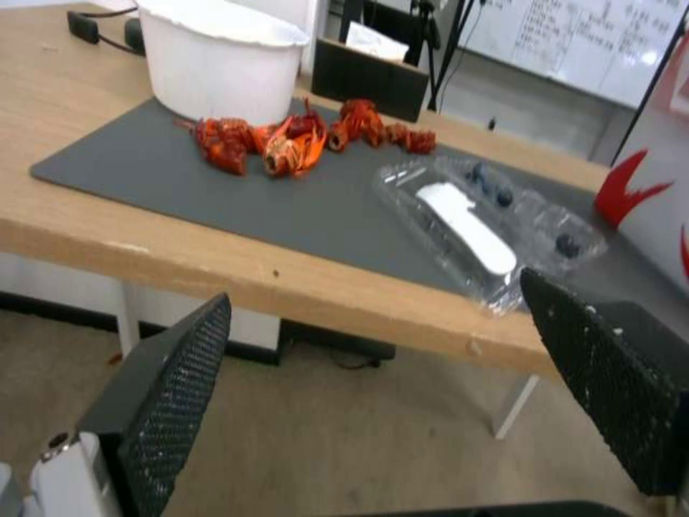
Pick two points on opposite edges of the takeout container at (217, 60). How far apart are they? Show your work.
Actual size ≈ 18.6 cm
Edge pixels: (146, 53), (298, 68)
Size in the image = √((298 - 146)² + (68 - 53)²) = 153 px
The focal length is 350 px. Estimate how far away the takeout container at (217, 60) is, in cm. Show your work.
Distance from the camera = focal length × actual size / size in the image = 350 × 18.6 / 153 = 42.5 cm
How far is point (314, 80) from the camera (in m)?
0.679
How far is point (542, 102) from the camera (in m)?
3.030
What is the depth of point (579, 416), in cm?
145.5
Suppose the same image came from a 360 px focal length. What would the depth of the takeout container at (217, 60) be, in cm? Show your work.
Distance from the camera = focal length × actual size / size in the image = 360 × 18.6 / 153 = 43.8 cm
